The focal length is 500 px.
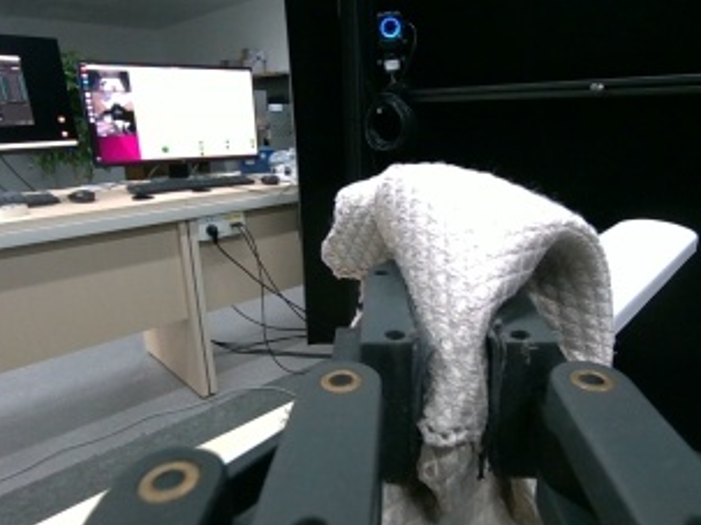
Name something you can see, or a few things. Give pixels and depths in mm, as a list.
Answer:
- white waffle-weave cloth (473,292): 84 mm

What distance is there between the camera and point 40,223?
1.435m

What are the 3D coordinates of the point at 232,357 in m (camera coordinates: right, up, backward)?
(-0.499, -0.407, -2.195)

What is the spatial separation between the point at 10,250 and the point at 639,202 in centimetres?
161.2

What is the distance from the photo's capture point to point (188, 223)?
1699 mm

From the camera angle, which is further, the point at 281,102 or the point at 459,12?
the point at 281,102

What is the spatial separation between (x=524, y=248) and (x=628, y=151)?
1.190 m

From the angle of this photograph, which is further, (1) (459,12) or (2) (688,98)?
(1) (459,12)

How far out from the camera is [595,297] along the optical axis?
10.1 centimetres

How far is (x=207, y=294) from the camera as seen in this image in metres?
1.815

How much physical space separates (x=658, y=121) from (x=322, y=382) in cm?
120.9

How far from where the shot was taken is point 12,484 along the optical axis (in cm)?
152.2

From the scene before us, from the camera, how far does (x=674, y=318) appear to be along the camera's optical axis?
107.6cm

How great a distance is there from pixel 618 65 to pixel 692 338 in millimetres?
633

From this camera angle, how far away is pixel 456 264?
0.087 meters

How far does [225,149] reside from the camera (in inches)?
81.31

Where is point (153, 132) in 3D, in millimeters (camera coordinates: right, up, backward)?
(-728, 484, -1935)

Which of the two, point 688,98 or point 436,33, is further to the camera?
point 436,33
